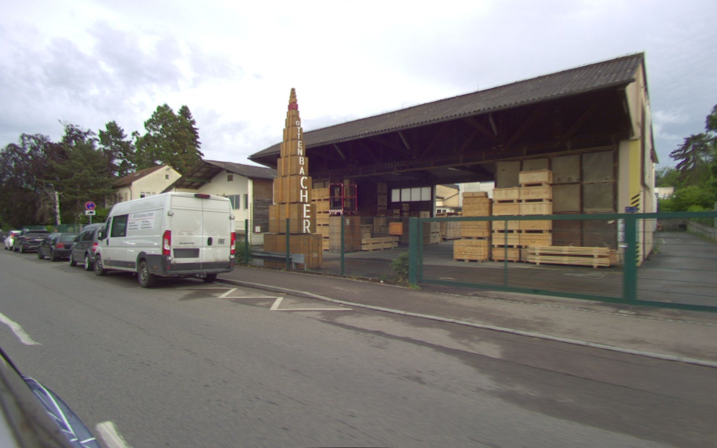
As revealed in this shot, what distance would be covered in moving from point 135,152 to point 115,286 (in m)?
79.1

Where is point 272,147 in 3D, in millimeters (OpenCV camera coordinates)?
(-4786, -4348, 22061)

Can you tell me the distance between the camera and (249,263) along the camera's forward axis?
13979 millimetres

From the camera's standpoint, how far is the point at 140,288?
31.4 ft

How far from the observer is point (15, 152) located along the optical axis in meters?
47.7

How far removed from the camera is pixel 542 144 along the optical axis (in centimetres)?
1482

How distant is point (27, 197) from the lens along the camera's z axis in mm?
45142

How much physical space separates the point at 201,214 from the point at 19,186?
5147 centimetres

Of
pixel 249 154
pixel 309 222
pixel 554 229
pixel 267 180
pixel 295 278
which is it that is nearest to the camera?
pixel 295 278

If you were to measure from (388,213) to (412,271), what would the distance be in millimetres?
18503

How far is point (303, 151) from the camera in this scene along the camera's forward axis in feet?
45.2

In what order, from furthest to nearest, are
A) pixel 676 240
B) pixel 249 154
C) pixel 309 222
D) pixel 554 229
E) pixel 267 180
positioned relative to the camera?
pixel 267 180, pixel 249 154, pixel 554 229, pixel 309 222, pixel 676 240

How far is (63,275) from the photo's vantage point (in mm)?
12171

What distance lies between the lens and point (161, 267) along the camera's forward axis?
930cm

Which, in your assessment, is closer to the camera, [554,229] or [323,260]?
[323,260]

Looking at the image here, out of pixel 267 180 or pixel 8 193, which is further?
pixel 8 193

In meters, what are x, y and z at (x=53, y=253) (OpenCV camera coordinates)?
(-14.84, 1.47, 18.47)

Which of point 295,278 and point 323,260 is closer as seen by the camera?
point 295,278

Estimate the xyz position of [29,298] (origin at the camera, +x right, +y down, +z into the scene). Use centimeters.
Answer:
(-697, 159, 802)

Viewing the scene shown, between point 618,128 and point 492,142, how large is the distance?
15.0 feet

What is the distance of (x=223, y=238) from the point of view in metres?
10.5

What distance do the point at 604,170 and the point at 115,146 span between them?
8089cm

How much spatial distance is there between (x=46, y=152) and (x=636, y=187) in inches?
2427
